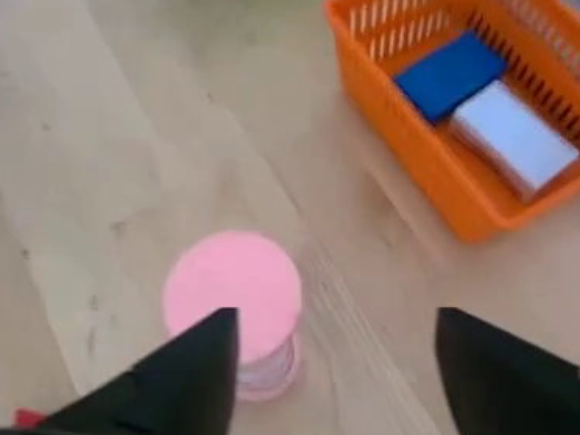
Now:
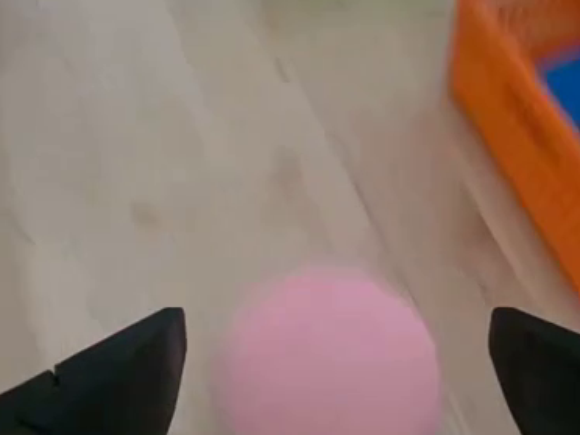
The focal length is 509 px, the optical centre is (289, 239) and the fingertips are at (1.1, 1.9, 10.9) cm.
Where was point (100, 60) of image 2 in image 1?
[68, 113]
